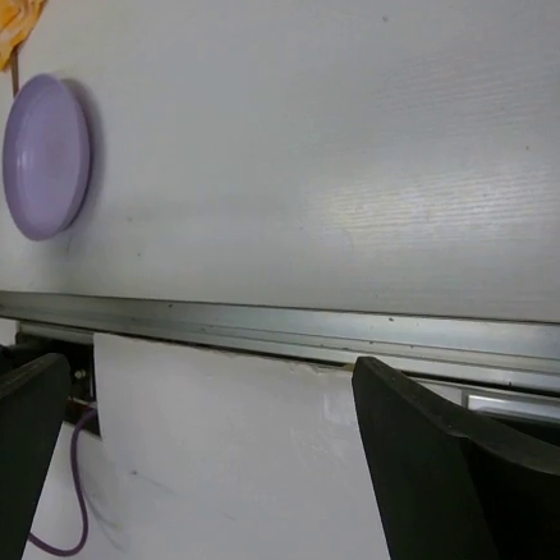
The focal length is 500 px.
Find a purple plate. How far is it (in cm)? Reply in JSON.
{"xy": [45, 165], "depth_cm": 64.8}
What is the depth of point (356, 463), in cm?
36.0
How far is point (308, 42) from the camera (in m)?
0.363
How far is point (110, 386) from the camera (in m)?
0.568
